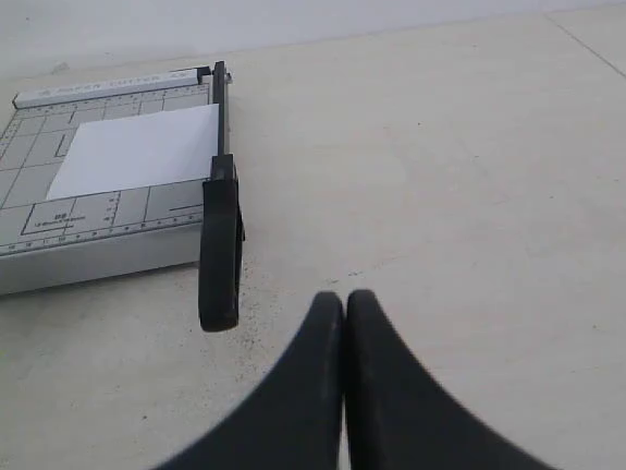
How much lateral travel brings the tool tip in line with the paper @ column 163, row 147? Left by 5.5 inches
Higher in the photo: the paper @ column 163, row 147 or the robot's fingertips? The paper @ column 163, row 147
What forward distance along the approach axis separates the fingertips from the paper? 12.1 inches
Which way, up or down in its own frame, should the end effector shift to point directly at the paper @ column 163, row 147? Down
